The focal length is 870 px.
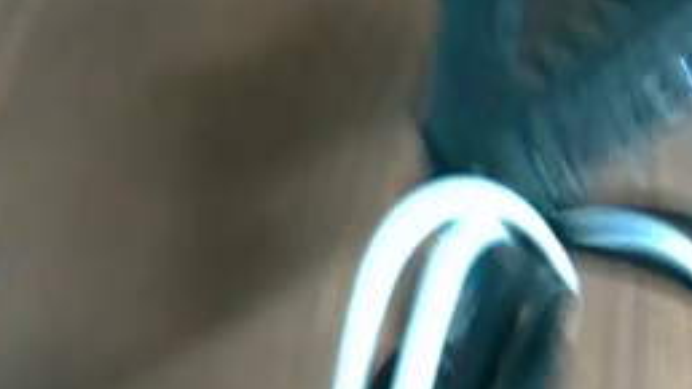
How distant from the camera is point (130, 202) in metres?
0.36

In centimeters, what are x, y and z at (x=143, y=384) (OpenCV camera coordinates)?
(-7.2, 6.9, 31.2)

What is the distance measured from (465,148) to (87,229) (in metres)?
0.26

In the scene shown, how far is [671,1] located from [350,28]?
30.5 cm

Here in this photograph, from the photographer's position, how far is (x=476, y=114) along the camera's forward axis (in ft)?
0.38

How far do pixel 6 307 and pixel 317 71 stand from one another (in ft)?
0.54

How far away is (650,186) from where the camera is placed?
1.157 ft

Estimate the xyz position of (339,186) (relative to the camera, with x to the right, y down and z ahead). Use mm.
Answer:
(-2, -3, 359)

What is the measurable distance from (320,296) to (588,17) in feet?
0.74

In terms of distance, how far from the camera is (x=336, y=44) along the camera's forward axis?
1.329ft

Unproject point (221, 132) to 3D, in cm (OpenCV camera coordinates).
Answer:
(-5.3, -2.6, 37.8)

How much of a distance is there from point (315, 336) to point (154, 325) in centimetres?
6.1

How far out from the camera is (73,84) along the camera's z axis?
0.40 metres

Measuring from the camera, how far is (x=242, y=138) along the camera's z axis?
0.38 meters

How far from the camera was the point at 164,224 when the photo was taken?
35.2cm

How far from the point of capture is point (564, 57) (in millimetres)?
115

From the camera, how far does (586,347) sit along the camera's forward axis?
31.4 centimetres
